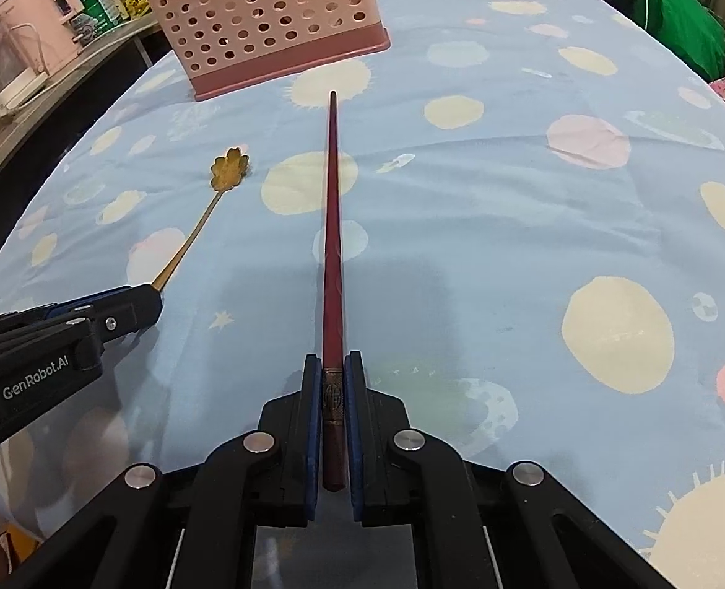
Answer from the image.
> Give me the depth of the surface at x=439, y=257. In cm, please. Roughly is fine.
15 cm.
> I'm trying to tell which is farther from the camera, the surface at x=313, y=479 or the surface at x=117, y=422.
The surface at x=117, y=422.
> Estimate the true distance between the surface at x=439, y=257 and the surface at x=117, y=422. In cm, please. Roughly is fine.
15 cm.
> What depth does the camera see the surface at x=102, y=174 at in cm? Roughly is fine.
27 cm.
